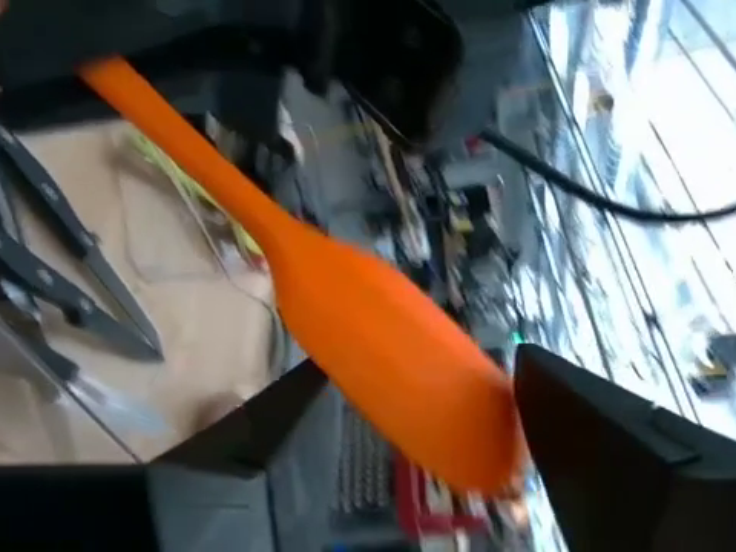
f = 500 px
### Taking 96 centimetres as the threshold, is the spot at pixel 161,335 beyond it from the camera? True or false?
False

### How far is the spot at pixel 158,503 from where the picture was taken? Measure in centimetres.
It's roughly 3.6 centimetres from the lens.

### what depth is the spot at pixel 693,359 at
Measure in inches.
Its depth is about 126.7 inches.

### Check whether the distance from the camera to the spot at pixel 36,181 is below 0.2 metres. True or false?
False

